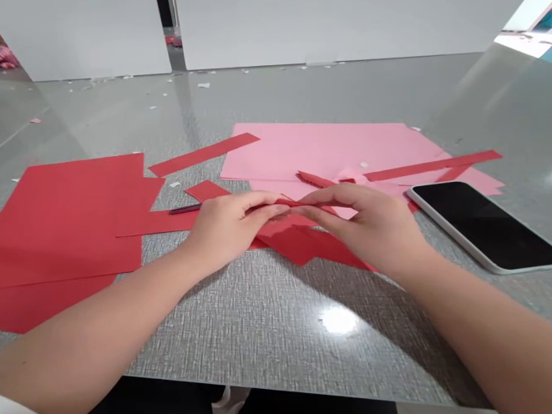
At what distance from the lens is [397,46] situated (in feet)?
2.721

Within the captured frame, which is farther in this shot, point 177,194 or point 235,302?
point 177,194

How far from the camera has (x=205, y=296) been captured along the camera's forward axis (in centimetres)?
24.8

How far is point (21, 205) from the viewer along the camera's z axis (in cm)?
30.0

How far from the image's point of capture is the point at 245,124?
1.742 ft

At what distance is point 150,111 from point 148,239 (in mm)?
454

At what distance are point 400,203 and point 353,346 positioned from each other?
16.2 cm

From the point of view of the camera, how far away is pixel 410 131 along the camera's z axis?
0.530 meters

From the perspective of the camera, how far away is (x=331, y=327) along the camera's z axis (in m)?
0.247

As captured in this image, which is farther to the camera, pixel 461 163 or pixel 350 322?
pixel 461 163

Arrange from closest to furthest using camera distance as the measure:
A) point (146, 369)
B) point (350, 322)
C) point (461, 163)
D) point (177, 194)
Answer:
1. point (146, 369)
2. point (350, 322)
3. point (177, 194)
4. point (461, 163)

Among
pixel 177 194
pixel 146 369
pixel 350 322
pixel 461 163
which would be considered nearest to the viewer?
pixel 146 369

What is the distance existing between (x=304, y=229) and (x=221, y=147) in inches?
10.02

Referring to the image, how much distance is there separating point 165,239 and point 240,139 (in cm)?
29.0

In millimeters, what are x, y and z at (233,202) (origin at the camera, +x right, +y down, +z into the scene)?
(-37, -5, 220)

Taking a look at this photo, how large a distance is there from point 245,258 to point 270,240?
0.136 feet

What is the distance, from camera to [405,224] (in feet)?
0.729

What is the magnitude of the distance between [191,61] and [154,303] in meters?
0.875

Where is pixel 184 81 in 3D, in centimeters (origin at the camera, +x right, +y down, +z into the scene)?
(-25.5, -46.1, 70.5)

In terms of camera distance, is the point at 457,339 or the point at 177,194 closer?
the point at 457,339

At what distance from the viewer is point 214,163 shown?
1.386ft

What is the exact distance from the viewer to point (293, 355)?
8.81 inches

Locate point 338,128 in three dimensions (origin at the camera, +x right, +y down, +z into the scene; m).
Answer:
(0.101, -0.185, 0.525)
